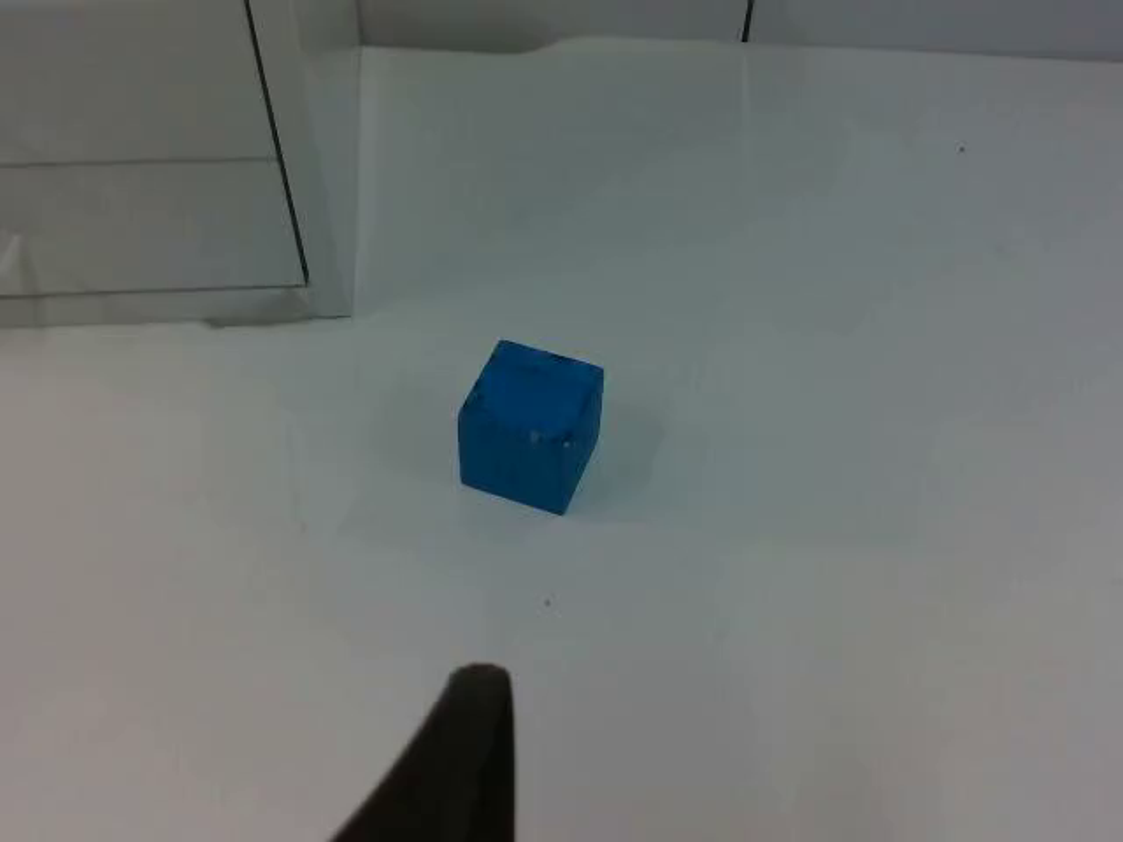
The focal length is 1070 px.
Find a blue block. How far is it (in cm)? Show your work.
Pixel: (530, 427)
Edges: (506, 497), (551, 353)
Size in pixels = √((551 - 506)² + (497 - 353)²) = 151 px
Physical size ≈ 6.7 cm
Distance = focal length × physical size / size in pixels = 1070 × 6.7 / 151 = 47.5 cm
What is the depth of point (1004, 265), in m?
0.593
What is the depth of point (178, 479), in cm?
48.3
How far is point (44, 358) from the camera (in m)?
0.530
